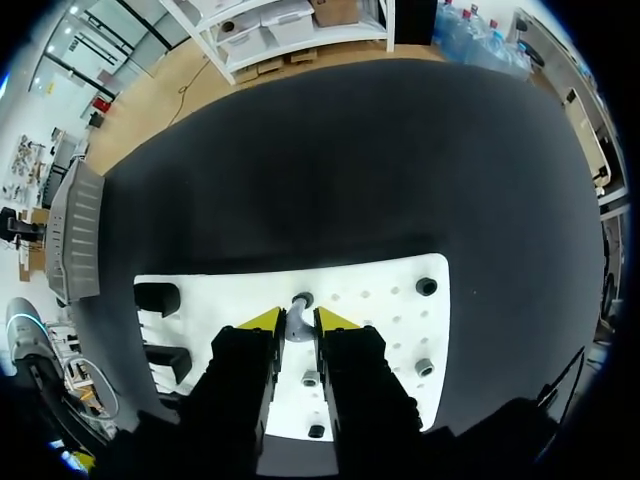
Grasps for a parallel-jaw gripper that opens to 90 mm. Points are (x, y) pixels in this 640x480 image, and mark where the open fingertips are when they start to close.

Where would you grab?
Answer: [[160, 270], [165, 321]]

